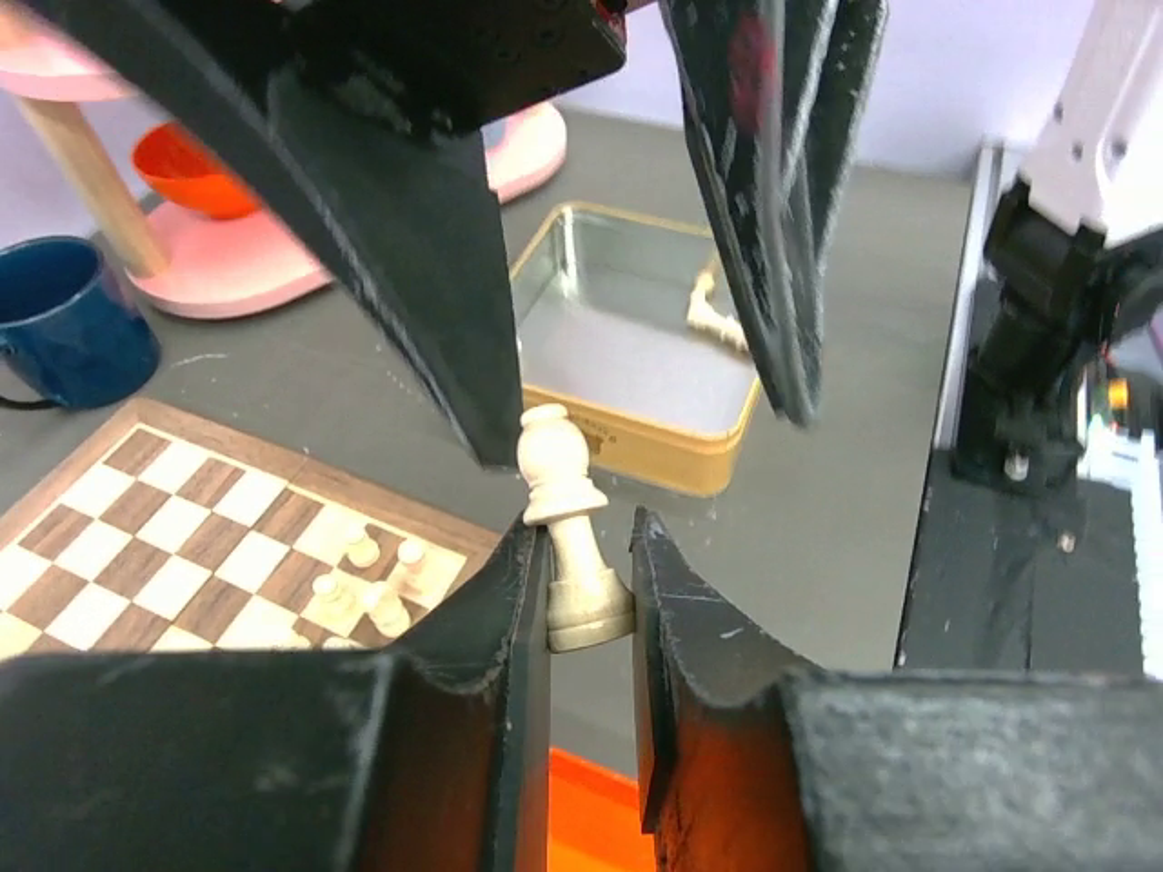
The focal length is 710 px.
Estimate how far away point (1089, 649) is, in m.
0.363
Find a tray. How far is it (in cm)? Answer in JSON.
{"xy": [660, 398], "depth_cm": 48.1}
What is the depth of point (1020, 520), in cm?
41.3
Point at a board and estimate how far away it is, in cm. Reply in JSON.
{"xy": [184, 535], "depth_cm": 39.5}
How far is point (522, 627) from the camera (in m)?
0.085
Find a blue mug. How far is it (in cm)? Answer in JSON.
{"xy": [79, 344], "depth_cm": 45.3}
